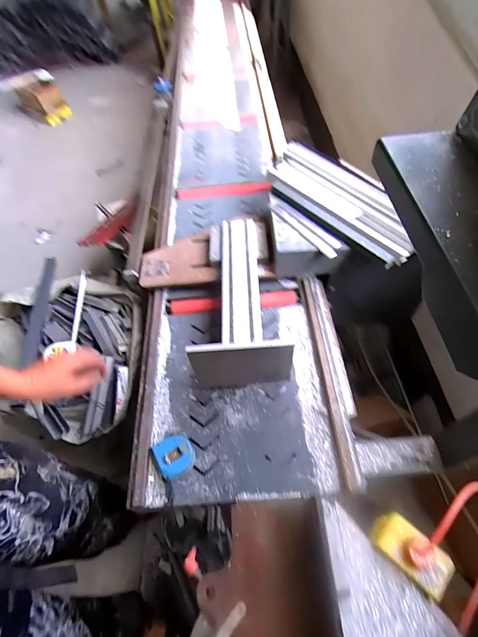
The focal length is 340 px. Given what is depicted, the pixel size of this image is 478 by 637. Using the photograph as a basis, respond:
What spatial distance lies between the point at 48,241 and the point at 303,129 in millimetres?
1988

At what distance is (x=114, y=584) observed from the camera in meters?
1.12

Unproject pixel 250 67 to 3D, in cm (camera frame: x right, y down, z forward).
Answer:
(5.4, -114.6, 155.0)

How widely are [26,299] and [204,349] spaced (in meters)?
0.63

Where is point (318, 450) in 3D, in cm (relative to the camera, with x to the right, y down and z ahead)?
(14.4, 24.1, 61.9)

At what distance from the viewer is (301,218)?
813 mm

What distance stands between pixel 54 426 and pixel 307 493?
1.859 feet

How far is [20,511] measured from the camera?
494mm

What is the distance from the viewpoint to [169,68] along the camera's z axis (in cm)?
159.8

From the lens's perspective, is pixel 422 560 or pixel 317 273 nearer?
pixel 422 560

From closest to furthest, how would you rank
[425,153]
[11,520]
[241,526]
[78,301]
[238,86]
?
[425,153], [11,520], [241,526], [78,301], [238,86]

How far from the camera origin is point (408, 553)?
0.50 meters

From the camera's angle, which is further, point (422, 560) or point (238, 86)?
point (238, 86)

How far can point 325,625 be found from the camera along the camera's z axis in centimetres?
50.1

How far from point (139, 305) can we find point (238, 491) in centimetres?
49.6

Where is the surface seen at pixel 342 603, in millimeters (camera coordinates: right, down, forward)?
(144, 397, 474)

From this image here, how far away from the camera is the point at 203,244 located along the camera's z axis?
0.89 metres

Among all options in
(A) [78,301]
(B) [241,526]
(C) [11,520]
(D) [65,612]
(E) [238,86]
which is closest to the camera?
(C) [11,520]

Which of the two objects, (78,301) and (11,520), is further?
(78,301)

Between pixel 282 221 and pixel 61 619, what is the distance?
90.9cm

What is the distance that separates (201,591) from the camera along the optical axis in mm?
519

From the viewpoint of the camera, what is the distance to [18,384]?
18.81 inches

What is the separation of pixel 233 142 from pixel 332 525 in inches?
44.98
